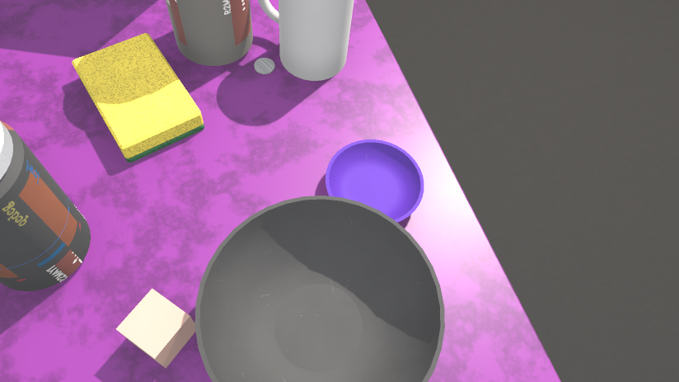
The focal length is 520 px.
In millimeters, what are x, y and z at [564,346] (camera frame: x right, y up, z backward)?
(455, -313, -1039)

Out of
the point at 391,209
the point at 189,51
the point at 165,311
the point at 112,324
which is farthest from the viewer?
the point at 189,51

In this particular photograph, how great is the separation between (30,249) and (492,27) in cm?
139.6

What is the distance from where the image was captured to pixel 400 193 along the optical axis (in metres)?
0.445

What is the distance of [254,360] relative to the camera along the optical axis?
361mm

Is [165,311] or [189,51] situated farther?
[189,51]

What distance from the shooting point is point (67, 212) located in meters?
0.359

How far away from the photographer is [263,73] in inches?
19.75

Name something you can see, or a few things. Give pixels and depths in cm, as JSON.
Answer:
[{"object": "coin", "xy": [264, 65], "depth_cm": 50.5}, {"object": "sponge", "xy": [138, 96], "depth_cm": 44.7}, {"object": "bowl", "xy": [376, 177], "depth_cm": 45.1}, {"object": "block", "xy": [157, 327], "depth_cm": 34.6}]

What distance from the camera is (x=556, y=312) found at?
107.2 cm

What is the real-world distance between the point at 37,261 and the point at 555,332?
983 mm

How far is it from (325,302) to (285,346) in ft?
0.144

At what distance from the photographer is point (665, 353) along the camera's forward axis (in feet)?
3.438

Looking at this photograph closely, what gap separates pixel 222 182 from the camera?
1.447ft

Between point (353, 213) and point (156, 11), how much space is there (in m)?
0.320

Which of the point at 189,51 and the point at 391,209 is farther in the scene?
the point at 189,51

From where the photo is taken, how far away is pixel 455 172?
1.220 metres

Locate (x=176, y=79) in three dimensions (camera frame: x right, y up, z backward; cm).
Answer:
(-14.5, 9.9, -46.0)
